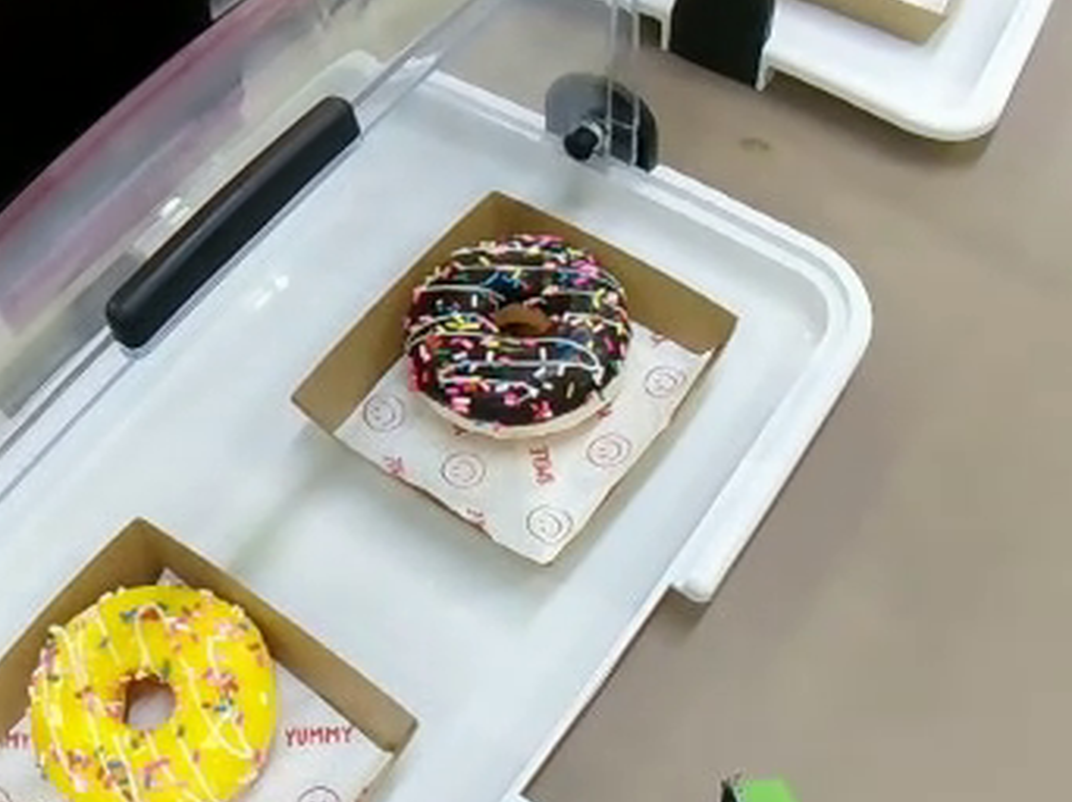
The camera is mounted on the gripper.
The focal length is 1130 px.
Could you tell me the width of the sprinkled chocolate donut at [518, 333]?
0.091 m

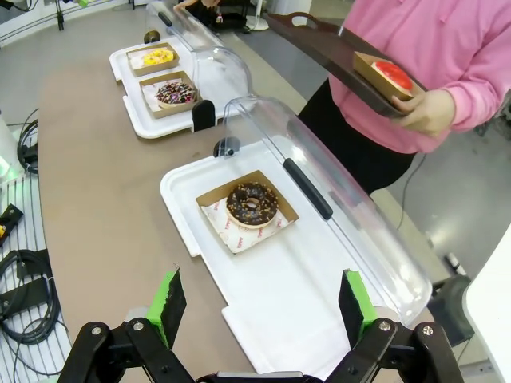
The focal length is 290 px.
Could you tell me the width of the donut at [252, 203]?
0.093 m

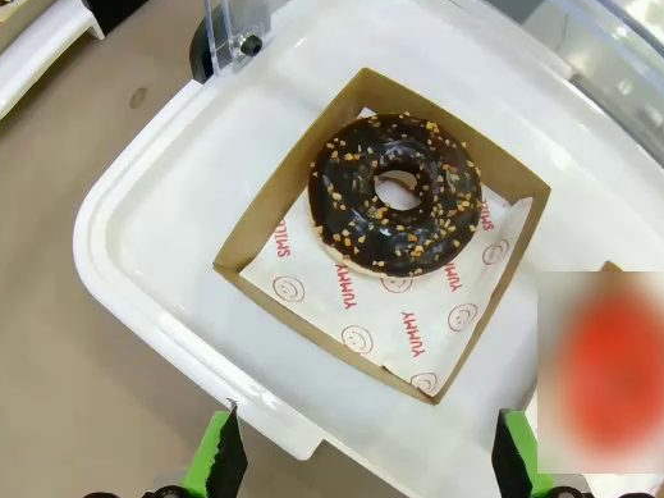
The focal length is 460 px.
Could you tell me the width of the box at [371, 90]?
0.132 m

